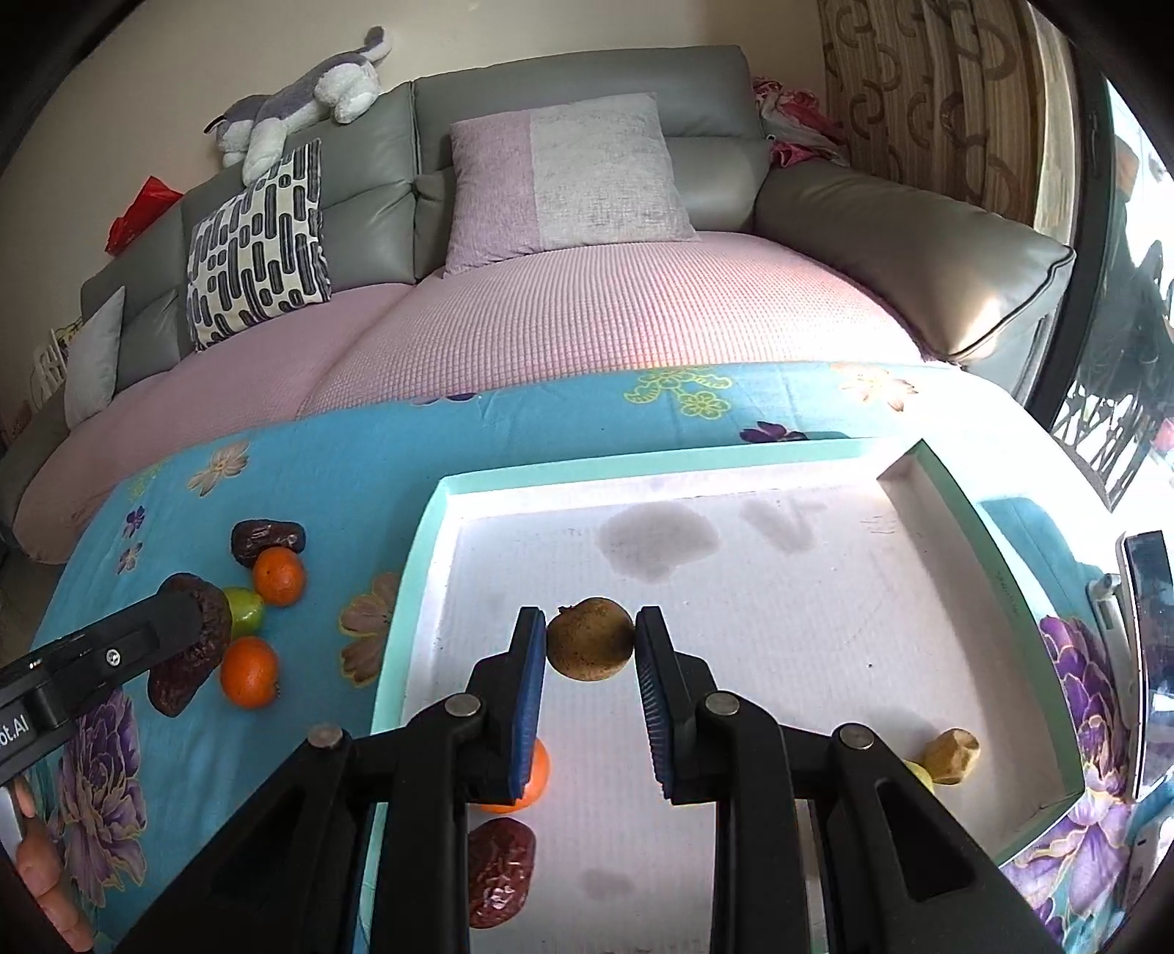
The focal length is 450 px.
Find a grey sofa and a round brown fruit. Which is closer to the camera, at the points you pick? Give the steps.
Grey sofa: pixel (588, 316), depth ≈ 43.2 cm
Round brown fruit: pixel (591, 641), depth ≈ 12.1 cm
Comparison: 12.1 < 43.2
Answer: round brown fruit
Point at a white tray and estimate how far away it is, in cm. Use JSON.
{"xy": [808, 602], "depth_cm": 19.3}
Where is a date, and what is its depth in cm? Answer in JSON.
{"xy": [500, 870], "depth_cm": 10.8}
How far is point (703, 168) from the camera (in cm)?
68.8
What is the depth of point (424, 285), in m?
0.670
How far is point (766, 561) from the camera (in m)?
0.213
